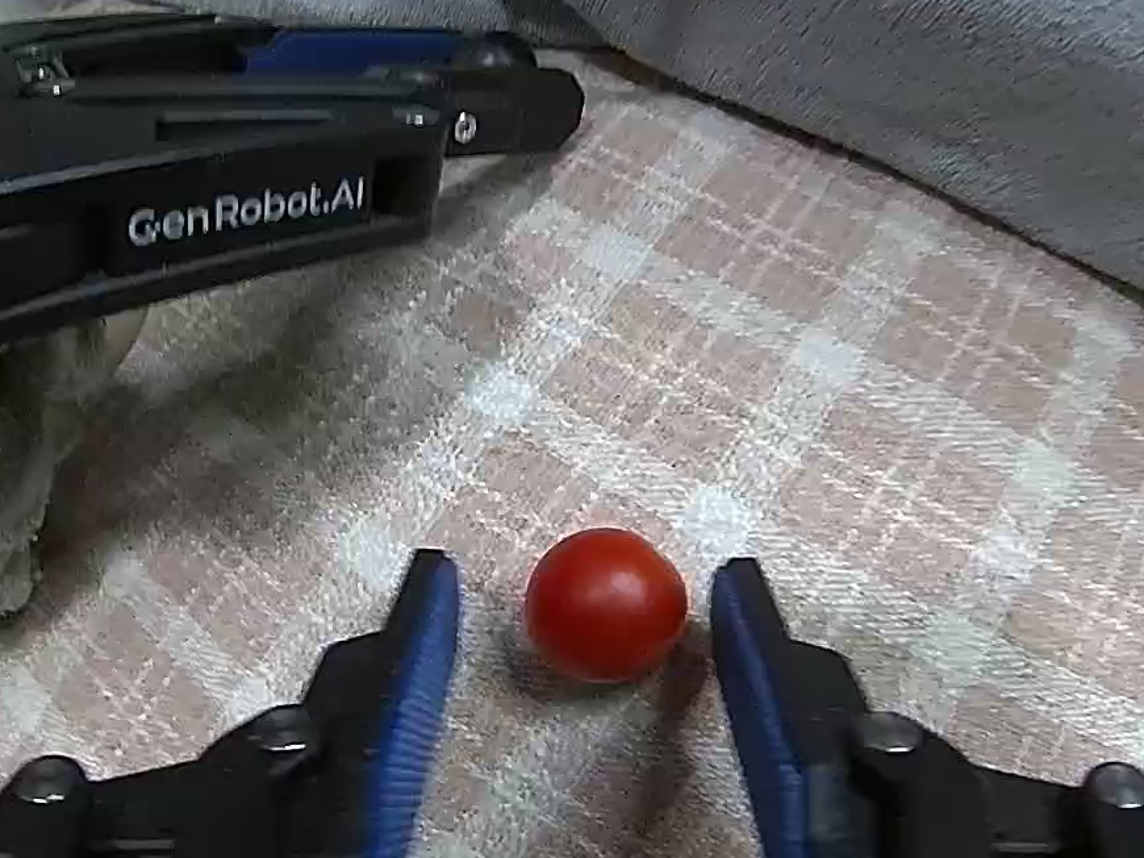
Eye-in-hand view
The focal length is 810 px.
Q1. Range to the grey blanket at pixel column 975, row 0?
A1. The grey blanket at pixel column 975, row 0 has a depth from the camera of 12 cm.

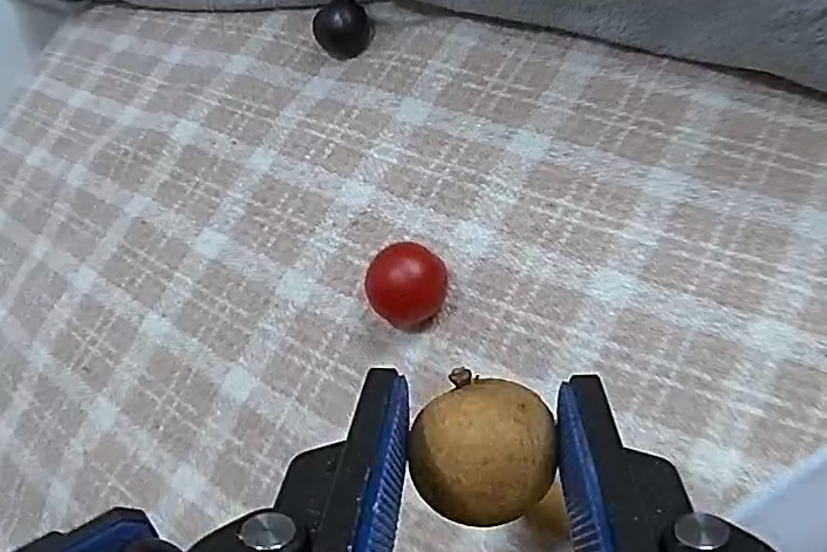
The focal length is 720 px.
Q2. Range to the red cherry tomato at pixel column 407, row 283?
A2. The red cherry tomato at pixel column 407, row 283 has a depth from the camera of 21 cm.

